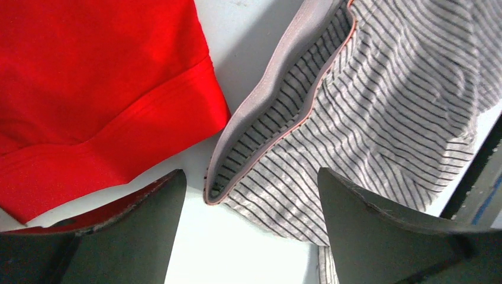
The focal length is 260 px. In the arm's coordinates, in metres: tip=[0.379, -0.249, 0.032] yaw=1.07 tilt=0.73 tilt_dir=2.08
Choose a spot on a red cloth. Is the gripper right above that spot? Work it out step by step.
Red cloth: pixel (88, 89)
Where the gripper would land: (241, 167)
Error right in the image ~ -0.071 m
Error up in the image ~ 0.053 m
Image right, in the arm's axes = (cos(yaw), sin(yaw)) = (cos(1.07), sin(1.07)) = (0.480, 0.877)
Image up, in the arm's axes = (-sin(yaw), cos(yaw)) = (-0.877, 0.480)
Move = error right * image right + error up * image up = -0.071 * (0.480, 0.877) + 0.053 * (-0.877, 0.480) = (-0.081, -0.037) m
Target = tip + move = (0.379, -0.249) + (-0.081, -0.037) = (0.298, -0.286) m
Length of the move = sqrt((-0.081)**2 + (-0.037)**2) = 0.089 m
Lined up (within 0.02 m)? 0.089 >= 0.02, so no
